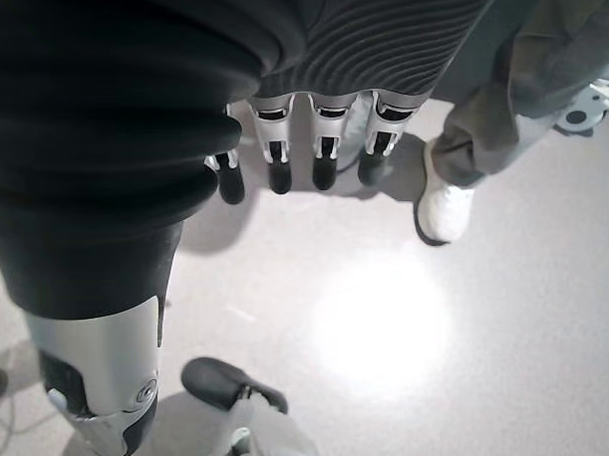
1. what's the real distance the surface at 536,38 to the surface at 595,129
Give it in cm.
About 62 cm
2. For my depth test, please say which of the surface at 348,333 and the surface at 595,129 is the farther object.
The surface at 595,129
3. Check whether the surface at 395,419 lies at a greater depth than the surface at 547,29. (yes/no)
Yes
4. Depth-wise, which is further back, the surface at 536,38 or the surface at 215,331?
The surface at 215,331
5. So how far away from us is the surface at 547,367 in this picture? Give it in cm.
About 58 cm
